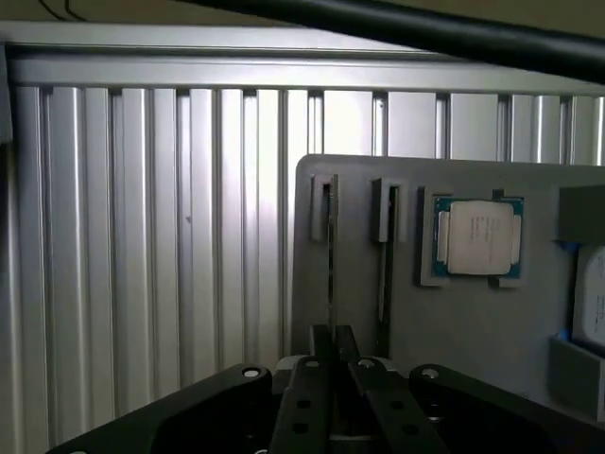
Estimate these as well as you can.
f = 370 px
The gray holder at 454,322 is at a depth of 226 mm.
The camera is separated from the surface at 321,103 by 228 mm.
The gray holder at 454,322 and the ram at 331,255 are 86 mm apart.
The distance from the surface at 481,343 to the surface at 65,398 is 258 mm.
Seen from the camera, the ram at 331,255 lies at a depth of 219 mm.
The z-distance from the camera to the surface at 414,222 is 222 mm.
